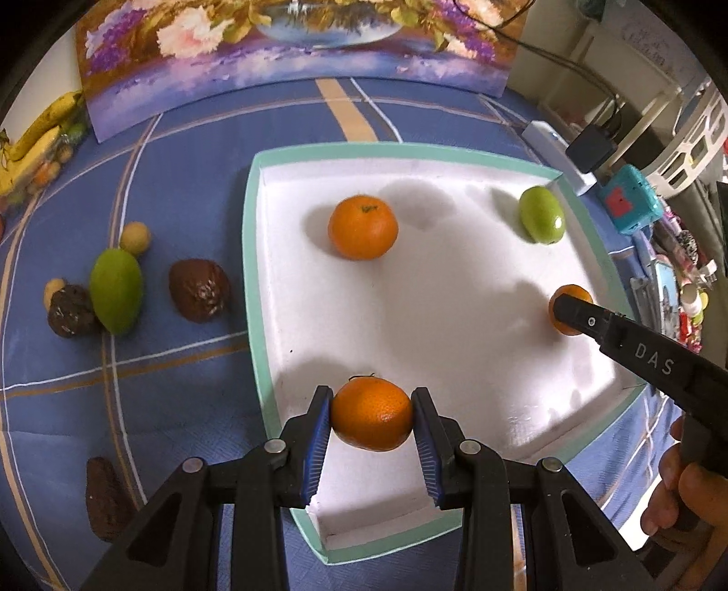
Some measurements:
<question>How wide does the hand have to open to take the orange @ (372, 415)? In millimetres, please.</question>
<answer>A gripper closing on the orange @ (372, 415) needs an opening of about 32 millimetres.</answer>
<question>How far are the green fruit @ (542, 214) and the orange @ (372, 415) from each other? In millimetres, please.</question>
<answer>distance from the green fruit @ (542, 214) to the orange @ (372, 415) is roughly 193 millimetres</answer>
